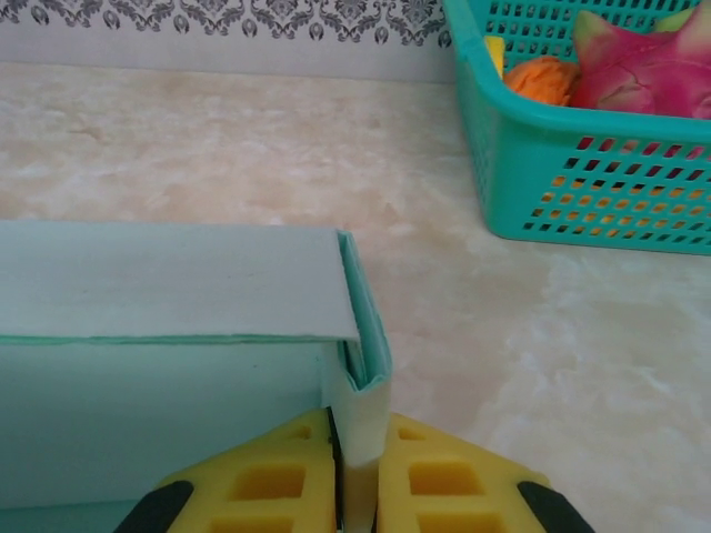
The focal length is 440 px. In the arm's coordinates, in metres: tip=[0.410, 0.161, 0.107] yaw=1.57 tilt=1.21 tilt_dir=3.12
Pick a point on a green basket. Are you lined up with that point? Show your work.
Green basket: pixel (589, 189)
Going straight down, the gripper lands at: (358, 436)
Error right in the image: about 0.127 m
Error up in the image: about 0.150 m
Image right, in the arm's axes = (cos(yaw), sin(yaw)) = (cos(1.57), sin(1.57)) = (0.001, 1.000)
Image up, in the arm's axes = (-sin(yaw), cos(yaw)) = (-1.000, 0.001)
Move = error right * image right + error up * image up = 0.127 * (0.001, 1.000) + 0.150 * (-1.000, 0.001) = (-0.150, 0.127) m
New position = tip + move = (0.410, 0.161) + (-0.150, 0.127) = (0.260, 0.288) m
Distance to move = sqrt((-0.150)^2 + 0.127^2) = 0.197 m
Lined up (within 0.02 m)? 0.197 >= 0.02, so no
